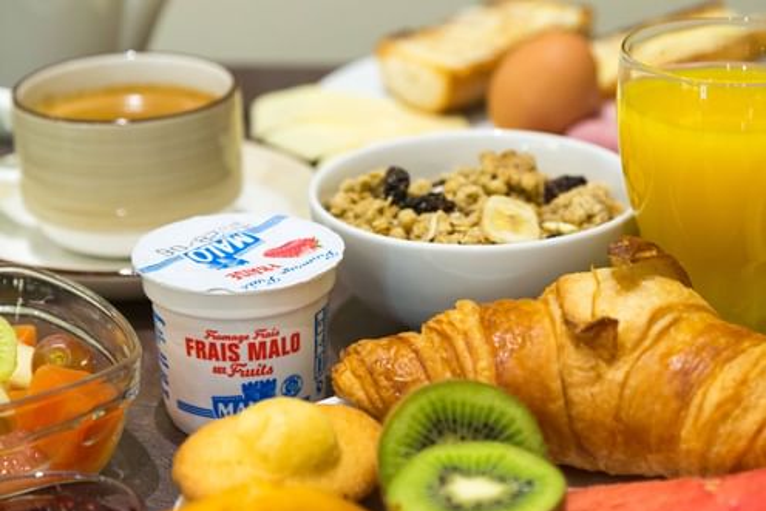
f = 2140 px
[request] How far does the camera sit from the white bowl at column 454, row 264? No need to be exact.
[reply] 76 cm
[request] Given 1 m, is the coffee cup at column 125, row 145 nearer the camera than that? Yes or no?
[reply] yes
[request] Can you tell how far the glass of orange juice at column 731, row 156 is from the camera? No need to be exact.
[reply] 74 cm
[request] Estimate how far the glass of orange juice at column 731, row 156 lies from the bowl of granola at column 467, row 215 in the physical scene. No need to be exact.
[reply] 11 cm
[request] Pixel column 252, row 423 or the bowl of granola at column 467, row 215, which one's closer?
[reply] pixel column 252, row 423
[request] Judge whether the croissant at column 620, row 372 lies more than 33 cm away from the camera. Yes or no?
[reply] yes
